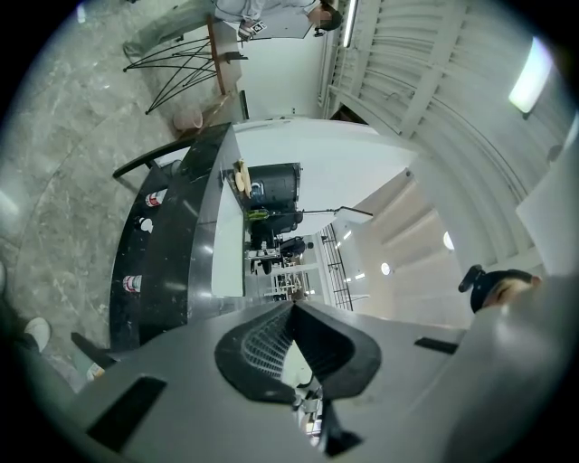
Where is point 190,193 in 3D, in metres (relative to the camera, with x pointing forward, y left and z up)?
(0.324, 0.283, 0.113)

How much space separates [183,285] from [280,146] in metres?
1.221

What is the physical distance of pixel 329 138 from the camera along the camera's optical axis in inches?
40.91

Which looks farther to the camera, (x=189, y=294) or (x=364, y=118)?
(x=364, y=118)

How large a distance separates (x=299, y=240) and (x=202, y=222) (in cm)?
243.5

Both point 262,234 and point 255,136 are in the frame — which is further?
point 262,234

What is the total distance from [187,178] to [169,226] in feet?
0.566

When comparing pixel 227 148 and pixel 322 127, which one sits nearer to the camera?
pixel 227 148

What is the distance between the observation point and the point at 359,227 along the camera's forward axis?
6728 mm

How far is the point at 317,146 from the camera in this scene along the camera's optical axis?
1095 millimetres

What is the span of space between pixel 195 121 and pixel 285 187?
1381mm

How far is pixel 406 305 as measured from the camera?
4.240 metres

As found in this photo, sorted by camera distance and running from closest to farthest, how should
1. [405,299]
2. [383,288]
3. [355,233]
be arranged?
[405,299], [383,288], [355,233]

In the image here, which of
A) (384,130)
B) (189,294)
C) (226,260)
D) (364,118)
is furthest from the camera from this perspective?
(364,118)

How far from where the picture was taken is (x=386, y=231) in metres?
5.513

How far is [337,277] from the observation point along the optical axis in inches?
236.06

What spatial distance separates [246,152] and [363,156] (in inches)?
45.54

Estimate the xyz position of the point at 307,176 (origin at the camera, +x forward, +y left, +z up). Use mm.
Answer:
(1886, -225, 823)

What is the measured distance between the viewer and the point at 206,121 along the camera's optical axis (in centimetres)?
130.1

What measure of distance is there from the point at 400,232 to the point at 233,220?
21.036 feet

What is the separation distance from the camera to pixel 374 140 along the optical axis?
3.619 feet

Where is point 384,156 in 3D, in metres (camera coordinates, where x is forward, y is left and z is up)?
(1.213, -1.024, 0.843)

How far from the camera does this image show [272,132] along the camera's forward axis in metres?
1.060
